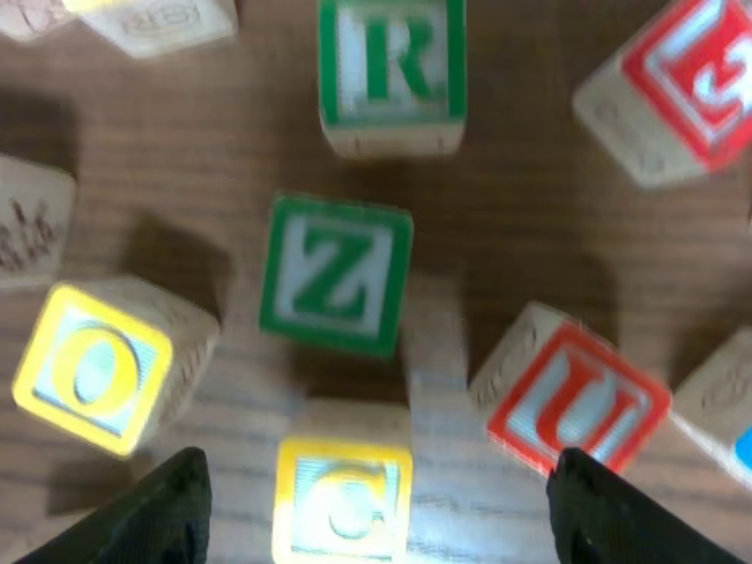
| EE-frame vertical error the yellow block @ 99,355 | 1.0 cm up |
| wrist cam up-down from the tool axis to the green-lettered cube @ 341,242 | 3.3 cm up |
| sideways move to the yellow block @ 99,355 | 5.8 cm to the left |
